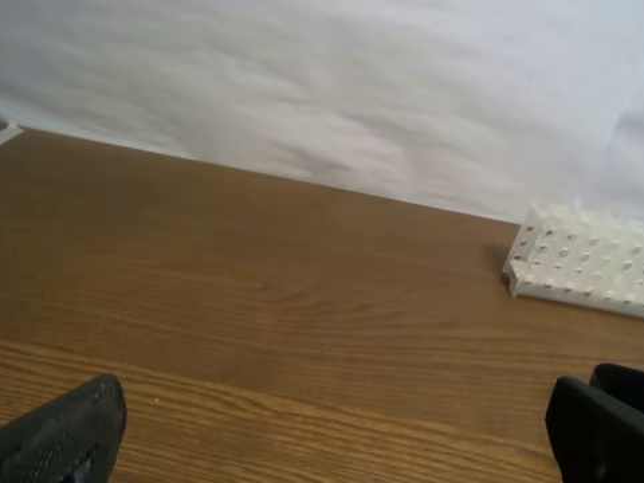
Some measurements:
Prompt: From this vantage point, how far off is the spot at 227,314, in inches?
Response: approx. 14.9 in

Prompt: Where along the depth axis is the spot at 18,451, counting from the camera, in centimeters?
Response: approx. 7.0 cm

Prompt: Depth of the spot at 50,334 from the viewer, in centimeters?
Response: approx. 33.2 cm

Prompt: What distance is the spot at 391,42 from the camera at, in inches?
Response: approx. 20.9 in

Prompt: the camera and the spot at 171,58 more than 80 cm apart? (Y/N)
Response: N

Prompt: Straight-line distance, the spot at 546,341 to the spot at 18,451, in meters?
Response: approx. 0.435 m

